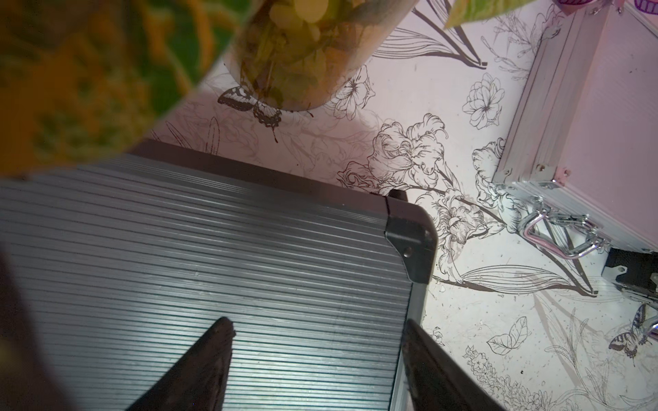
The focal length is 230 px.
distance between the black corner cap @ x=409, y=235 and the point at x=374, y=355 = 0.081 meters
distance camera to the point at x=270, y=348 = 0.147 meters
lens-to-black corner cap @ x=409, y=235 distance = 0.153 meters
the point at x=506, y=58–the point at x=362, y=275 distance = 0.329 meters
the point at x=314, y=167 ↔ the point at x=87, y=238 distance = 0.177 meters
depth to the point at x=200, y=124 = 0.220 meters
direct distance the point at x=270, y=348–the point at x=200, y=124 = 0.192 meters
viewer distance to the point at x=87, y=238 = 0.130 meters
